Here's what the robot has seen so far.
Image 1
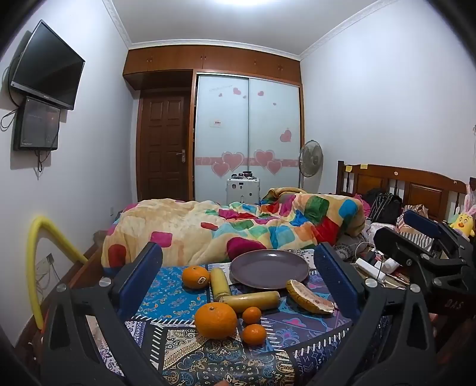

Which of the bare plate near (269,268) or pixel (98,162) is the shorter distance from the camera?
bare plate near (269,268)
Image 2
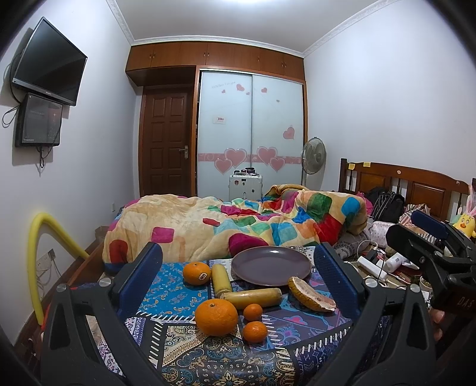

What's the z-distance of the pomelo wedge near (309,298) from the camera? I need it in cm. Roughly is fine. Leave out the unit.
26
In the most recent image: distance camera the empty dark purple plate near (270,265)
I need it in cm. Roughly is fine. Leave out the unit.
44
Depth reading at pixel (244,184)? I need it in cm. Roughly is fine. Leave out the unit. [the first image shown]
199
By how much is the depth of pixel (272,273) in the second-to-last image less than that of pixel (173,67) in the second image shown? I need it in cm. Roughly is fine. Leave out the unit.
147
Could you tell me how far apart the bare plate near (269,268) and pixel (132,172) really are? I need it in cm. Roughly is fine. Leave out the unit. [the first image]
282
